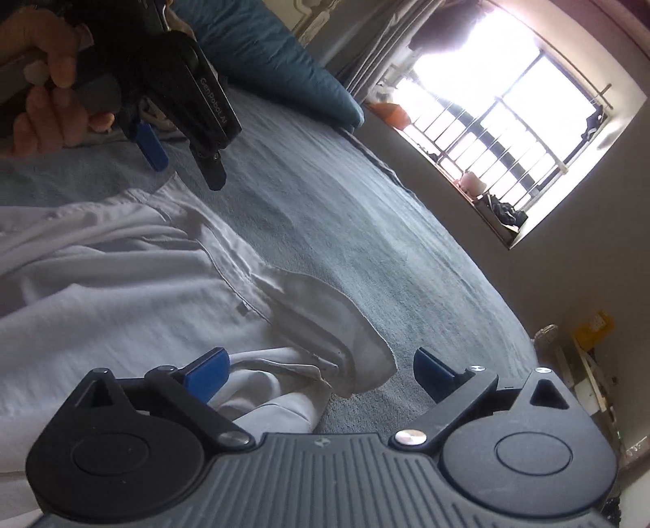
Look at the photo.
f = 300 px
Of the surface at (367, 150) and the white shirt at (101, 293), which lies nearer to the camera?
The white shirt at (101, 293) is nearer the lens.
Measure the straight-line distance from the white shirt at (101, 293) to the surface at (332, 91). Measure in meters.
About 1.145 meters apart.
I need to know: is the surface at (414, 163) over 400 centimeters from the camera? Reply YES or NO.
NO
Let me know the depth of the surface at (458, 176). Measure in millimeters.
2144 millimeters.
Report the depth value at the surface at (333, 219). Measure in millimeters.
545 millimeters, roughly.
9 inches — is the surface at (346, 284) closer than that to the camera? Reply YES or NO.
NO
